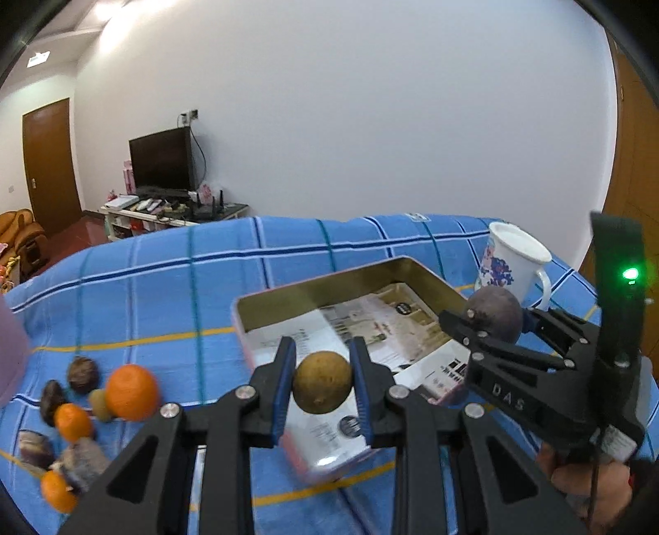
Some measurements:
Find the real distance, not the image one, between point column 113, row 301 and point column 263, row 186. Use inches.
51.7 in
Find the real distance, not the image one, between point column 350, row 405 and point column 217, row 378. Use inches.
4.4 in
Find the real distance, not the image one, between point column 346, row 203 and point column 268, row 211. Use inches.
19.2 in
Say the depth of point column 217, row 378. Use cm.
18.7 cm
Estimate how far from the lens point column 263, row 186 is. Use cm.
137.9 cm
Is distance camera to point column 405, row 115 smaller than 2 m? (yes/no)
yes
